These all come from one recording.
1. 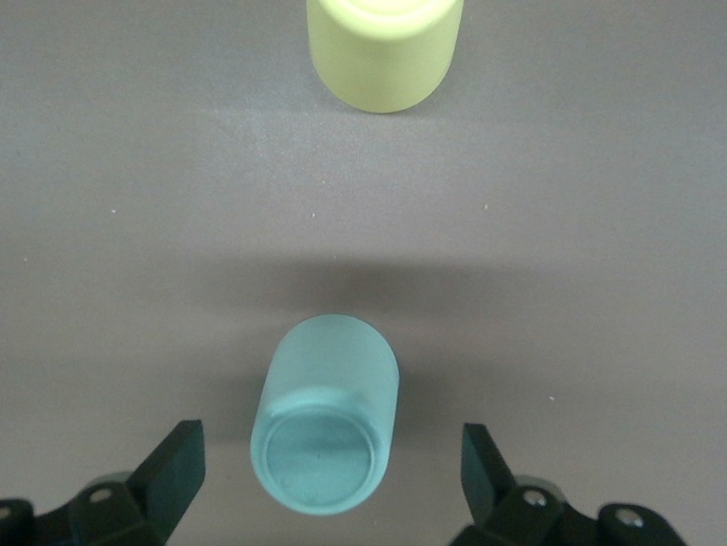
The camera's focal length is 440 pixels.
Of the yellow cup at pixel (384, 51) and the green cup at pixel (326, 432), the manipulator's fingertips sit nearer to the green cup.
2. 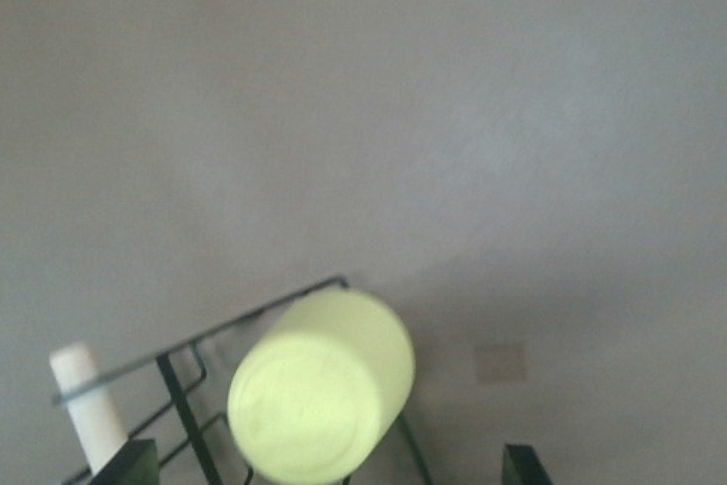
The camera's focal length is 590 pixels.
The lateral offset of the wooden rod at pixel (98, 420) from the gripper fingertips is 7.9 centimeters to the left.
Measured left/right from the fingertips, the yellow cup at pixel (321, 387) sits 0.7 centimeters to the left.
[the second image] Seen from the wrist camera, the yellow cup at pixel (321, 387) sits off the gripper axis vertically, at 0.5 centimeters up.
